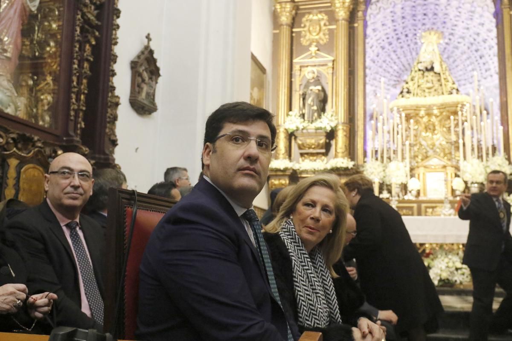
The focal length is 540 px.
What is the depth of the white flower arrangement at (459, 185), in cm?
967.2
